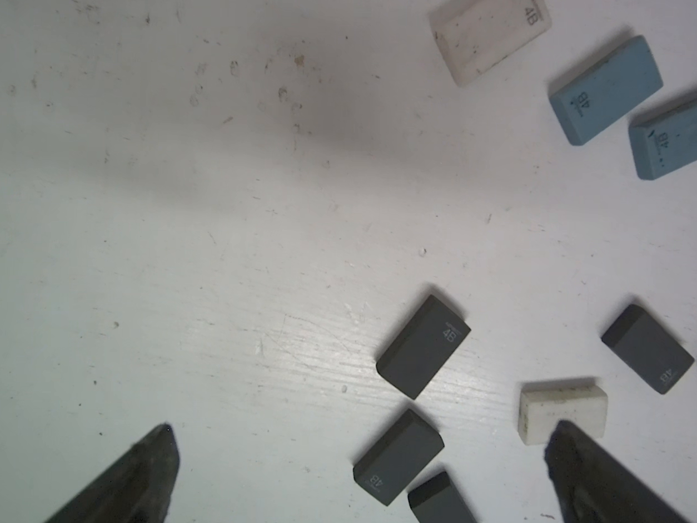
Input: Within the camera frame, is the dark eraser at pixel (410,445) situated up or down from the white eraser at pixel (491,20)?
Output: down
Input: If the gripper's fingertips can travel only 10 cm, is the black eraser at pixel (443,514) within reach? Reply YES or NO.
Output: NO
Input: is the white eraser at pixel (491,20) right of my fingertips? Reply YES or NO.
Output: YES
